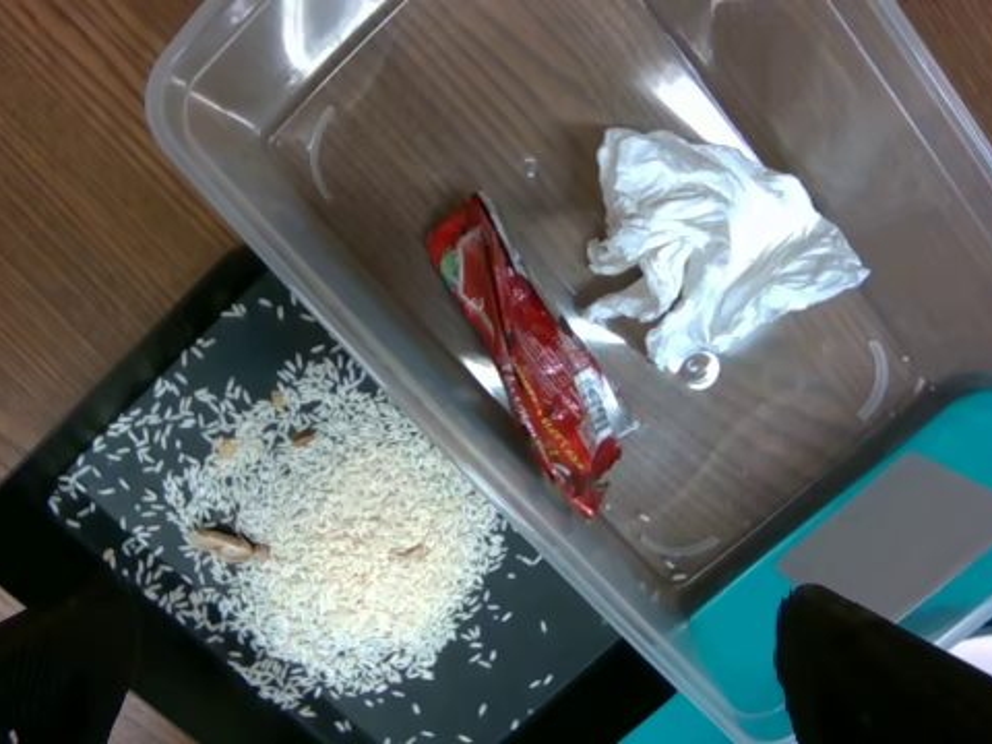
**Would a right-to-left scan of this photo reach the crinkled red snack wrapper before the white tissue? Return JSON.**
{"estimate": "no"}

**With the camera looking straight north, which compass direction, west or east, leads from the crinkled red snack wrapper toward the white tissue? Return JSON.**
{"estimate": "east"}

